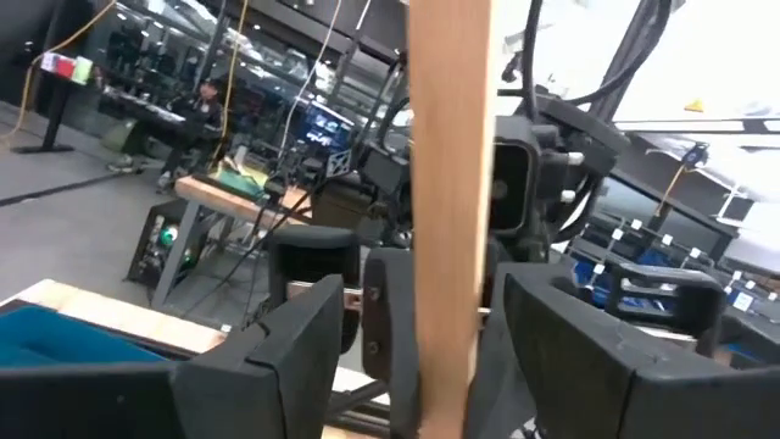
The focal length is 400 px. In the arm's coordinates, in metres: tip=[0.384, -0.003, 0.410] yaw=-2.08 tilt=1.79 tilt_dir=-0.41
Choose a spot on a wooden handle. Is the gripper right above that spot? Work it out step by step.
Wooden handle: pixel (451, 306)
Spot straight below the gripper: (412, 329)
Gap right in the image ≈ 0.006 m
Gap up in the image ≈ -0.008 m, ignoring height (the point only appears above the landing spot because of the viewpoint)
Image right, in the arm's axes = (cos(yaw), sin(yaw)) = (cos(-2.08), sin(-2.08)) = (-0.487, -0.873)
Image up, in the arm's axes = (-sin(yaw), cos(yaw)) = (0.873, -0.487)
Move = gap right · image right + gap up · image up = 0.006 · (-0.487, -0.873) + (-0.008) · (0.873, -0.487) = (-0.010, -0.001) m
Target = tip + move = (0.384, -0.003) + (-0.010, -0.001) = (0.374, -0.004) m
Distance to move = √((-0.010)² + (-0.001)²) = 0.010 m
Lined up (within 0.02 m)? 0.010 < 0.02, so yes
